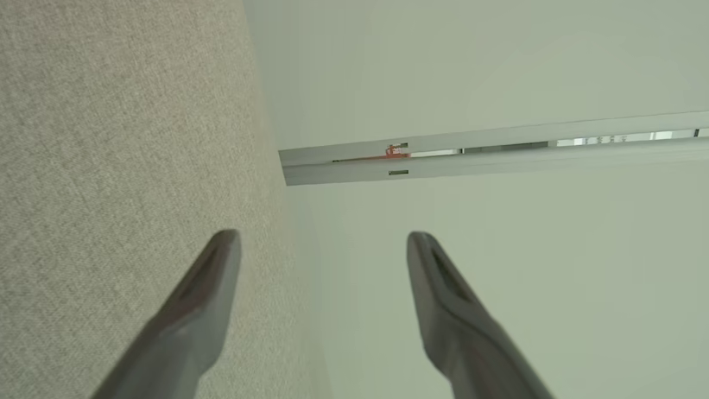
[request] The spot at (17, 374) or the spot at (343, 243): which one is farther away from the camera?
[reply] The spot at (343, 243).
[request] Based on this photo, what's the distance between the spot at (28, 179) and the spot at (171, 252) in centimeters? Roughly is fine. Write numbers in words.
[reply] Nine centimetres.
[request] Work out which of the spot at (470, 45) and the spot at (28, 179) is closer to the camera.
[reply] The spot at (28, 179).
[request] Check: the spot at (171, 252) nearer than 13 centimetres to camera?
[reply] No.
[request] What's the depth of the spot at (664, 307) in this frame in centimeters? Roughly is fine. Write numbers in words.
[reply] Eighty-eight centimetres.
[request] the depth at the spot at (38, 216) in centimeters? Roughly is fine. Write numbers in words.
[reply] Fourteen centimetres.
